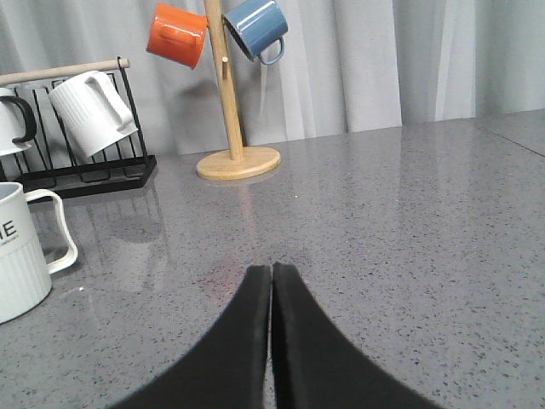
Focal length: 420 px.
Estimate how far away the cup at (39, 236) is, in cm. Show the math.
Physical span ≈ 9.9 cm
Edge pixels: (39, 189), (39, 303)
Apparent span = 303 - 189 = 114 px
Distance from the camera = focal length × physical span / apparent span = 420 × 9.9 / 114 = 36.5 cm
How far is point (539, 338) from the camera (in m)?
0.25
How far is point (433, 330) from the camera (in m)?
0.27
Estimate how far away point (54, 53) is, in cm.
72.1
